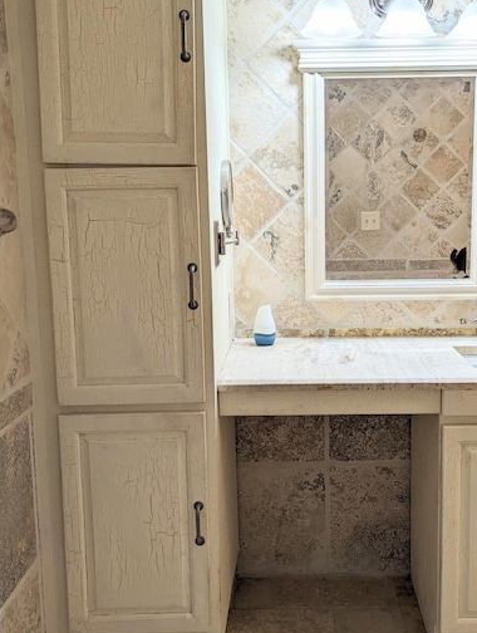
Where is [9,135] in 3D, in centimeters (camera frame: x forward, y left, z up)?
(186, 58, 47)

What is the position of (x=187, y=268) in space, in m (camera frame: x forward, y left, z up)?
(1.90, 0.13, 0.13)

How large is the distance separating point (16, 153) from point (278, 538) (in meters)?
1.63

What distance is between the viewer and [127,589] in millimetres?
2046

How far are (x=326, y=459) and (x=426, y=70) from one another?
142 cm

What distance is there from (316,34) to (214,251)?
0.85 metres

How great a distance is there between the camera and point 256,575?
8.72ft

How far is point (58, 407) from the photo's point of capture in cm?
200

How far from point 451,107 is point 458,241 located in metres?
0.47

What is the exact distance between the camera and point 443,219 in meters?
2.45

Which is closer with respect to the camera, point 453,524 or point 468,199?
point 453,524

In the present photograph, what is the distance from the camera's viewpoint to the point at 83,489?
79.2 inches

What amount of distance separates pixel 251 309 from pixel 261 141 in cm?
60

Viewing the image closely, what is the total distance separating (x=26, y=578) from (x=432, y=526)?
1168 mm

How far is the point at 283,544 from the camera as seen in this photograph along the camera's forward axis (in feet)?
8.69

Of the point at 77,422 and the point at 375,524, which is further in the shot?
the point at 375,524

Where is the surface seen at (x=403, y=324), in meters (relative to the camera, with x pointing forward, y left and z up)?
(2.53, -0.60, -0.03)

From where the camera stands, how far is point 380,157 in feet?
8.01

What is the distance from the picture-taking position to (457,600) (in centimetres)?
204

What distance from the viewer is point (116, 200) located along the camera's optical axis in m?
1.90

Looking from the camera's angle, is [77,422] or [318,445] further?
[318,445]
